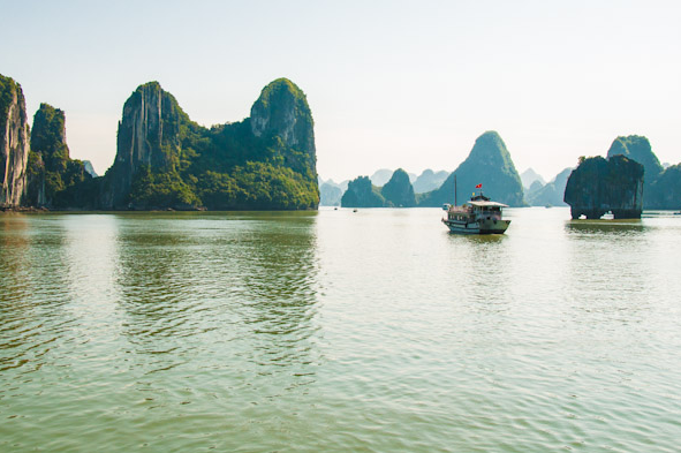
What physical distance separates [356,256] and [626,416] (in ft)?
119

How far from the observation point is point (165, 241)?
6206 centimetres

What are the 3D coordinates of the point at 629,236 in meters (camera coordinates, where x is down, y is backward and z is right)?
(1.53, -73.49, 41.80)

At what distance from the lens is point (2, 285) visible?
29.6 m

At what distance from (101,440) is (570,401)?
1058 centimetres

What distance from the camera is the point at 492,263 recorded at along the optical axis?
43.0 meters

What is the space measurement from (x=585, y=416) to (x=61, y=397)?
12.5 meters

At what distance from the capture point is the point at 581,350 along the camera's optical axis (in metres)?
17.0

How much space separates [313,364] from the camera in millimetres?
15419

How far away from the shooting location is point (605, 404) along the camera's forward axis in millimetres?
12312

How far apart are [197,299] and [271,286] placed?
5178mm

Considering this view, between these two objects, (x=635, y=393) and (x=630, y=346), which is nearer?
(x=635, y=393)

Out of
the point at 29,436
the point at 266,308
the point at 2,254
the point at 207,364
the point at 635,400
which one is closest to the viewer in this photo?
the point at 29,436

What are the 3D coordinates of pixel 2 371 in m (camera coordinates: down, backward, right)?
(4.13, -14.75, -9.58)

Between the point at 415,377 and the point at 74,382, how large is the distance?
919cm

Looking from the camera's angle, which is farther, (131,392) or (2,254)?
(2,254)

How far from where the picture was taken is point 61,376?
563 inches

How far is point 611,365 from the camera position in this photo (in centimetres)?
1545

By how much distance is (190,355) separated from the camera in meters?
16.3

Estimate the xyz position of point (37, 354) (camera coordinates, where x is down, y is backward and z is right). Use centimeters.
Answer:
(405, -1640, -957)

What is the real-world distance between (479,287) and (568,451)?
68.6 ft

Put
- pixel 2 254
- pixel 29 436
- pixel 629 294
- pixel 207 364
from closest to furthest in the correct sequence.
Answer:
pixel 29 436 < pixel 207 364 < pixel 629 294 < pixel 2 254

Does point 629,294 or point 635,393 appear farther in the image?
point 629,294
